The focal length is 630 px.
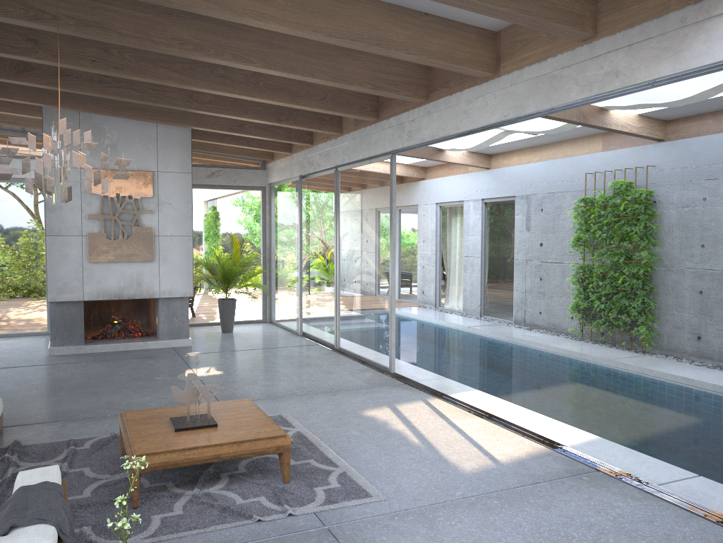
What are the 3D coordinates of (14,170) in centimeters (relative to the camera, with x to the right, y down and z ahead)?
(-214, -62, 385)

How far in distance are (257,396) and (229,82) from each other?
3.44 m

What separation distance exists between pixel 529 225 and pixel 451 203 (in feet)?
9.13

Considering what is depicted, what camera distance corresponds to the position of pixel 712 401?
22.2ft

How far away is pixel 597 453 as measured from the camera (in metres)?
4.98

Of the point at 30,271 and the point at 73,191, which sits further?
the point at 30,271

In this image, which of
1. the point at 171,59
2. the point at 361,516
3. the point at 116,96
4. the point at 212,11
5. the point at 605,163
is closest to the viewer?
the point at 361,516

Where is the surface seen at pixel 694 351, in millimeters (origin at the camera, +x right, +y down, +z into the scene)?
(4574, 1091, 8604)

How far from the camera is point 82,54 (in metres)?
6.27

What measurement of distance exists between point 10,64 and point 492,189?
8718 millimetres

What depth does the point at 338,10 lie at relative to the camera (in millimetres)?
4885

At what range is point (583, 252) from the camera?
1026 centimetres

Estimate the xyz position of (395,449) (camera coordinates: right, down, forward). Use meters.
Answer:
(0.28, 1.44, 5.06)

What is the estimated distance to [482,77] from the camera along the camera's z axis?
18.4ft

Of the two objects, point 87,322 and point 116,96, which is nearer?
point 116,96

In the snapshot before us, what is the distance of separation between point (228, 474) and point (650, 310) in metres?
7.11

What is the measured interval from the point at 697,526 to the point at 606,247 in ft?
21.5

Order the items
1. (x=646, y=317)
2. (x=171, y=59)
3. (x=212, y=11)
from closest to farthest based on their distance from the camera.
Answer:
(x=212, y=11), (x=171, y=59), (x=646, y=317)

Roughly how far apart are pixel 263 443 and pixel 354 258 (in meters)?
4.84

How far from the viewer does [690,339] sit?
8655 millimetres

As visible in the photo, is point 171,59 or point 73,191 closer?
point 171,59

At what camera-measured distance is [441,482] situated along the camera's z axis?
438 centimetres

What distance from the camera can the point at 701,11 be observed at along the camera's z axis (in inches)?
146
